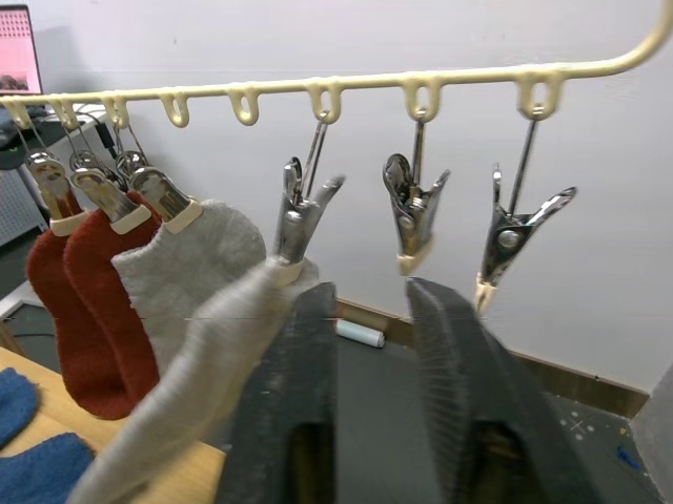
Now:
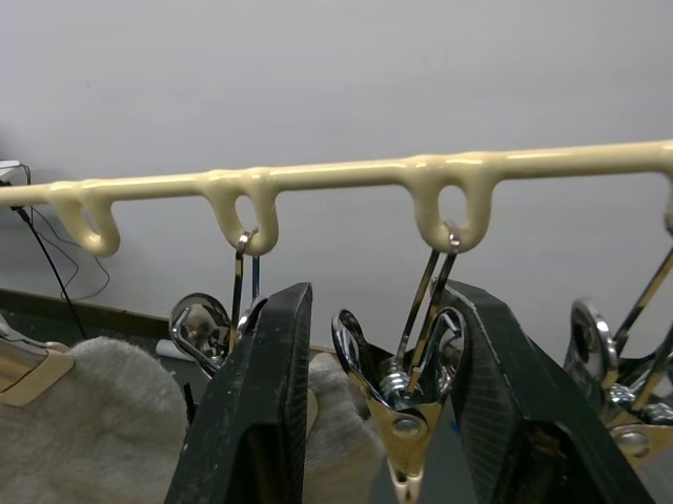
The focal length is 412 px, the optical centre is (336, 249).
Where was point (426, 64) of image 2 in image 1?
[488, 42]
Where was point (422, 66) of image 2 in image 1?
[484, 44]
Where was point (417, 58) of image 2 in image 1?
[481, 36]
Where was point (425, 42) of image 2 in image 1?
[490, 21]
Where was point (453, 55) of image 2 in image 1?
[516, 35]
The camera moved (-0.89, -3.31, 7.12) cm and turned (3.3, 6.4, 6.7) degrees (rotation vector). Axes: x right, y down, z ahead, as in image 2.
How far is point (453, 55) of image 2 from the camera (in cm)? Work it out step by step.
Same point in image 1: (516, 35)
Lens distortion: small
With the camera's turn undone = (516, 35) rotated by (-3.3, -6.4, -6.7) degrees = (437, 56)
Parallax in x = 437 - 453 = -16 px
Pixels from centre = 437 - 336 = 101 px
Depth = (focal length * move right - pixels from centre * move ahead) / parallax = (412 * (-0.89) - 101 * 7.12) / (-16) = (-366.68 - 719.12) / (-16) = -1085.8 / (-16) = 67.9 cm
